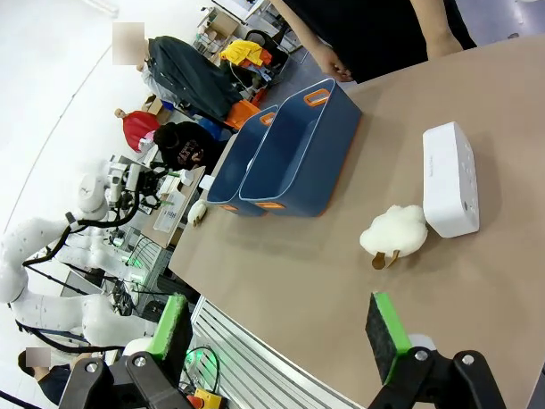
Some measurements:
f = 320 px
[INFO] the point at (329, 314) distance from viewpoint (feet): 1.5
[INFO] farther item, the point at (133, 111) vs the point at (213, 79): point at (133, 111)
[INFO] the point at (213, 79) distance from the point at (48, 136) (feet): 10.5
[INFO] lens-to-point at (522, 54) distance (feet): 1.2
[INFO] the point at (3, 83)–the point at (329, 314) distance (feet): 16.7
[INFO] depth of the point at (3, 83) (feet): 10.4
